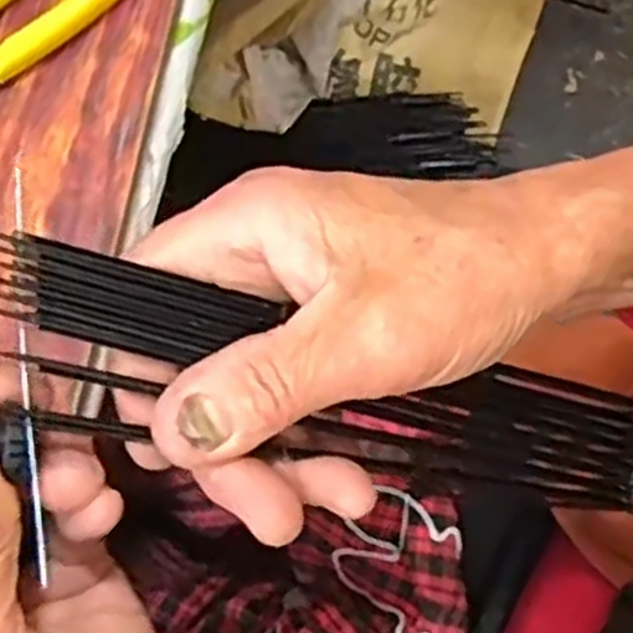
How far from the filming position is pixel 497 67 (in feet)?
3.874

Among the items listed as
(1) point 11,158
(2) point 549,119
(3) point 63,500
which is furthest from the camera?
(2) point 549,119

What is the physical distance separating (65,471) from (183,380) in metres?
0.035

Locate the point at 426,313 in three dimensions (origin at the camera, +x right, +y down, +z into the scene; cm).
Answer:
(2.6, -0.1, 21.6)

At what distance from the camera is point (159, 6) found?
1.322 feet

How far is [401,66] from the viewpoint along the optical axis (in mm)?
1209

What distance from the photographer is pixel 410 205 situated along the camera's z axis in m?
0.230

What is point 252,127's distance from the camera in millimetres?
1093

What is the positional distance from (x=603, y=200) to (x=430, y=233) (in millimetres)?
53

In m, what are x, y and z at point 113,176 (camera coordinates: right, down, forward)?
(-0.085, -0.059, 0.388)

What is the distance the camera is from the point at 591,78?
47.92 inches

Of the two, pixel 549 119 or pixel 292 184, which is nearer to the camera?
pixel 292 184

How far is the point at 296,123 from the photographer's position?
112.5cm

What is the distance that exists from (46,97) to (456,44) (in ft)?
2.936

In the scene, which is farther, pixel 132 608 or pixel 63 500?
pixel 132 608

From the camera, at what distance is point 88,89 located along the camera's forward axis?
1.292ft

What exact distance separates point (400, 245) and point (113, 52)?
225 mm

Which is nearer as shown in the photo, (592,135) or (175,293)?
(175,293)

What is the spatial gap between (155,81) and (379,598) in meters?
0.311

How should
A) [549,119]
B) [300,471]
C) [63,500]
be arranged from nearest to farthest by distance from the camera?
[63,500] → [300,471] → [549,119]

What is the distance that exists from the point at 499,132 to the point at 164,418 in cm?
101.1

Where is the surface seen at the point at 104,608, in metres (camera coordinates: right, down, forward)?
(-0.059, 0.082, 0.261)

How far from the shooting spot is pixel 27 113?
39.3 cm
